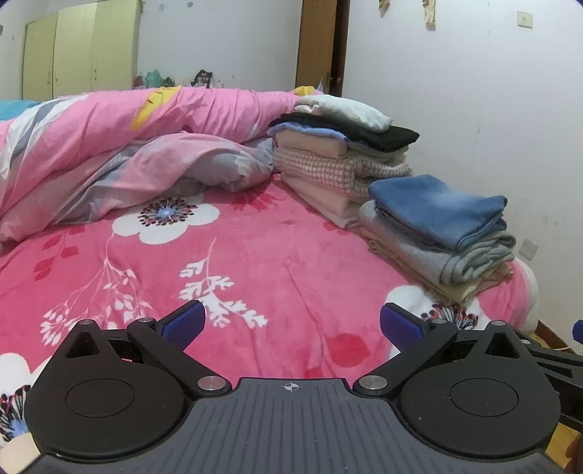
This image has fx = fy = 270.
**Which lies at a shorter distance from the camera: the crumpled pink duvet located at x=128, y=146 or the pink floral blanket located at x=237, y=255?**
pink floral blanket

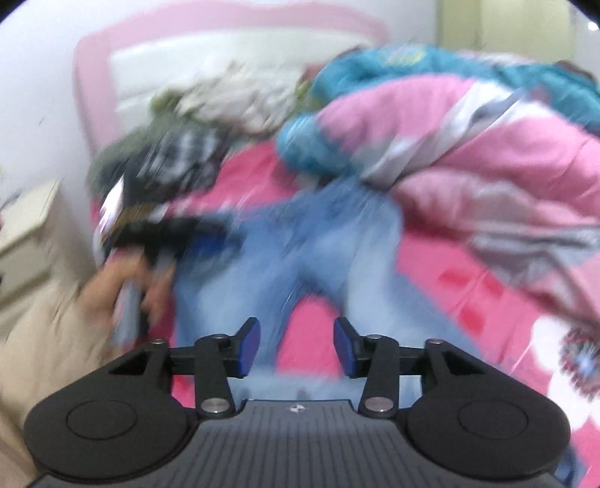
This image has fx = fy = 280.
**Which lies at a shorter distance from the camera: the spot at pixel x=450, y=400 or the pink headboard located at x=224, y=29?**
spot at pixel x=450, y=400

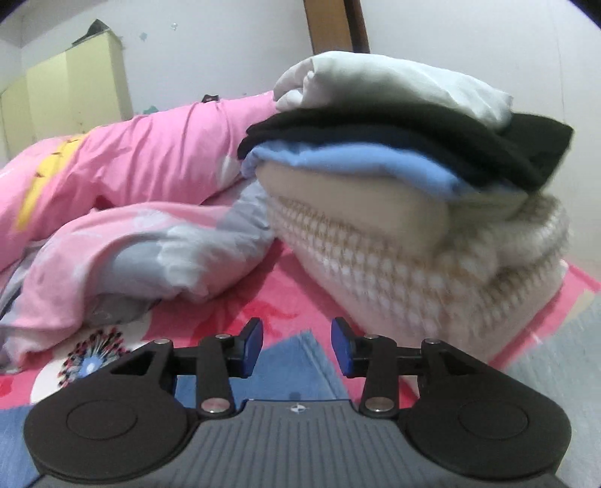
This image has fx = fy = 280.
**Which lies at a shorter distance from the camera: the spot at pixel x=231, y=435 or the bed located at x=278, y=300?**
spot at pixel x=231, y=435

